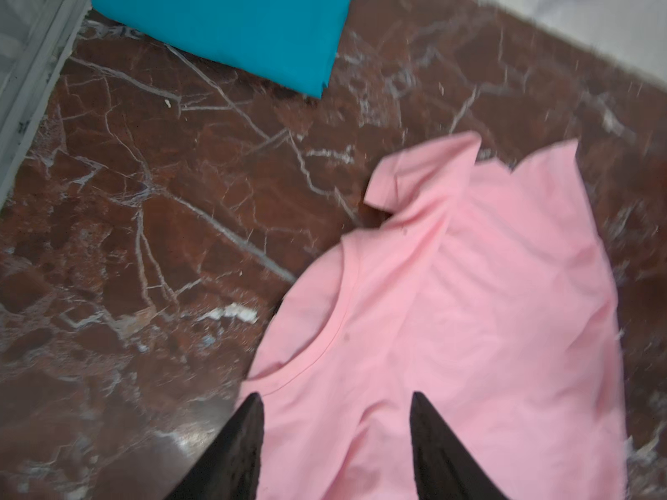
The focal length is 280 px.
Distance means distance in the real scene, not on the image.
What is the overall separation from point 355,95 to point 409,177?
11.8cm

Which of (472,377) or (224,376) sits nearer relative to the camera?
(224,376)

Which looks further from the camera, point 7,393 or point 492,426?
point 492,426

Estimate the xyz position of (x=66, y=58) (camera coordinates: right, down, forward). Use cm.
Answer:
(-26.1, -17.6, 27.5)

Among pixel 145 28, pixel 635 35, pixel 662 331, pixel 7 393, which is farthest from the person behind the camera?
pixel 635 35

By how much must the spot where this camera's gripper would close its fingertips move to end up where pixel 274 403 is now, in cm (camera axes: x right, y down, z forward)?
(-5.7, 8.9, 17.9)

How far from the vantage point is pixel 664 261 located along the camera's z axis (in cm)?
40.9

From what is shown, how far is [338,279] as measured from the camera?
302 millimetres

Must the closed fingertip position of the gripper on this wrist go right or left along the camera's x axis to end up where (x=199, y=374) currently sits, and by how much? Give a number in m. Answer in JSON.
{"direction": "left", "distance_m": 0.126}

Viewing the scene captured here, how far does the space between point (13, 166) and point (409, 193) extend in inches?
14.82

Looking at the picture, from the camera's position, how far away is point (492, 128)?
1.221ft

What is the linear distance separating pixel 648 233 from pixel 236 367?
1.934 feet

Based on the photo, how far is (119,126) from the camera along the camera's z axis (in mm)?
277

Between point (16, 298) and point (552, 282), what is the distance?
1.876ft

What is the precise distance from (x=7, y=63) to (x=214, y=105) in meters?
0.22

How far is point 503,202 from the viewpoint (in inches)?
14.21

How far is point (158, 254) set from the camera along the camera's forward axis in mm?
271

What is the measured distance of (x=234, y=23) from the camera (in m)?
0.29

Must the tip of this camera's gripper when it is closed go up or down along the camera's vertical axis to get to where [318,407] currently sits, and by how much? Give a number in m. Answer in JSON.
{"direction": "down", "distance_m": 0.099}

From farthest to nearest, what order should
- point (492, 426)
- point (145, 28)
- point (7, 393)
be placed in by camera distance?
point (492, 426)
point (145, 28)
point (7, 393)

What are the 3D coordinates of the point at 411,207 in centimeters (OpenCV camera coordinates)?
(8.2, -4.2, 29.5)

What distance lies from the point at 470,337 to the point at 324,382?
0.18m

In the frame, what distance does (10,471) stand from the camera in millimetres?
229

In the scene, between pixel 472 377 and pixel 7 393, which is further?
pixel 472 377

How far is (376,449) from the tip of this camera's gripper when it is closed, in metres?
0.25

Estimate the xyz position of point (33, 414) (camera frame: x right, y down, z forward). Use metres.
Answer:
(-0.251, 0.129, 0.237)

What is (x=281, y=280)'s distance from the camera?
294 millimetres
